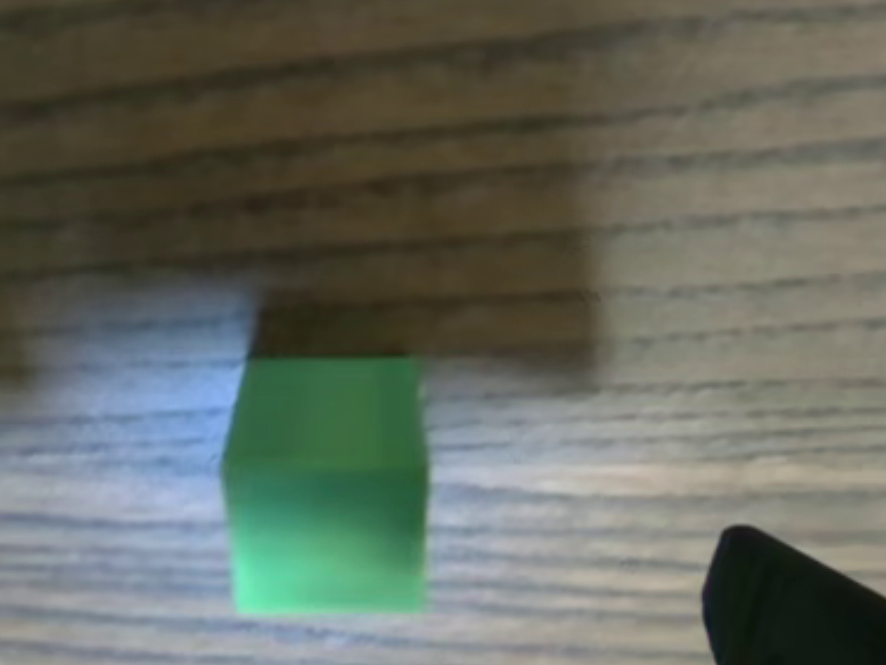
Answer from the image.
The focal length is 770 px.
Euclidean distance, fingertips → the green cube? around 0.009 m
